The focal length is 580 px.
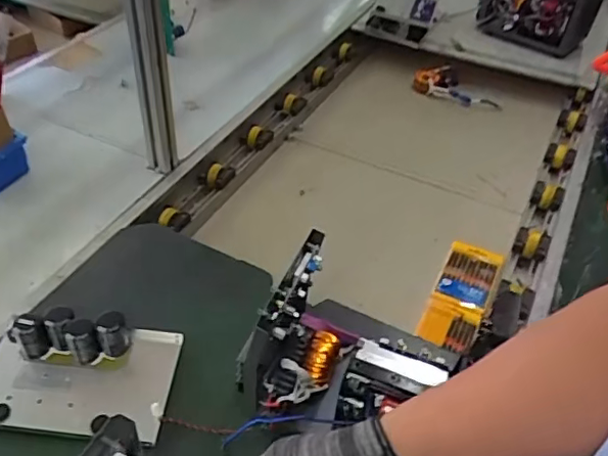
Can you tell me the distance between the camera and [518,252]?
3.288ft

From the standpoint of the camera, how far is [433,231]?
108.5 cm

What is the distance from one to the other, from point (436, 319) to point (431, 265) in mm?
201

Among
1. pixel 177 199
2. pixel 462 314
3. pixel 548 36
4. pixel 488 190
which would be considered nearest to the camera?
pixel 462 314

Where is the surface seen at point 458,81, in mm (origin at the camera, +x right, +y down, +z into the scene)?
(396, -377, 1508)

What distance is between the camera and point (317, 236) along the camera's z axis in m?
0.653

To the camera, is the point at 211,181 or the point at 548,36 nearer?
the point at 211,181

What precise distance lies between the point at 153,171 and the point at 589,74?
108.3 cm

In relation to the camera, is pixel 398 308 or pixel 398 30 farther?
pixel 398 30

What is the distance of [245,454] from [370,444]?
0.841 feet

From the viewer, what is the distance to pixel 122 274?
2.758 ft

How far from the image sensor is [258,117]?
4.037 feet

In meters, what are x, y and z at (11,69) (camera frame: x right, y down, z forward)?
(-0.718, -0.391, 1.391)

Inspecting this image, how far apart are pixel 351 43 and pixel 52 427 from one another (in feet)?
4.151

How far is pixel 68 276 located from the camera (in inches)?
32.04

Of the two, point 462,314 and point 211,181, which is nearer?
point 462,314

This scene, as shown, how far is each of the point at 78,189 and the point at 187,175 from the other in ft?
0.642

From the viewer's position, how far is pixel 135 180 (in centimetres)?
102.7

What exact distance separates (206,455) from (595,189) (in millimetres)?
852

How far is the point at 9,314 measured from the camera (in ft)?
2.493

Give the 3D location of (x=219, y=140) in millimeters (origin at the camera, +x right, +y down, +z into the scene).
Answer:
(-168, -172, 1135)

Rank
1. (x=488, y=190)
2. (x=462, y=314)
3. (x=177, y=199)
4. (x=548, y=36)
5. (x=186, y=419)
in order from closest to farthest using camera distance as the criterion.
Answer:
(x=186, y=419), (x=462, y=314), (x=177, y=199), (x=488, y=190), (x=548, y=36)

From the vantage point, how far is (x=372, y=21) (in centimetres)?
162.0
